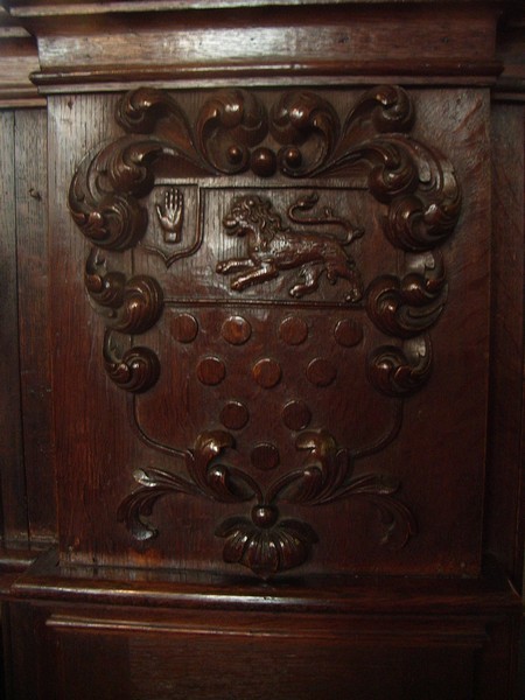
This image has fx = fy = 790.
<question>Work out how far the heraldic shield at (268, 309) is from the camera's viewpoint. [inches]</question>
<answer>25.8 in</answer>
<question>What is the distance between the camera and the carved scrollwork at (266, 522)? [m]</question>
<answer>0.658 m</answer>
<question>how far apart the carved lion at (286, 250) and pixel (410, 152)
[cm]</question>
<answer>12.5 cm</answer>
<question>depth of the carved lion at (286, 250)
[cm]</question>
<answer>64.2 cm</answer>
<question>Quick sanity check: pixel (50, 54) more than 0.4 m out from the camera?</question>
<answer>Yes</answer>
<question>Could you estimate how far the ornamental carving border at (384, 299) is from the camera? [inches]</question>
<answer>25.2 in</answer>
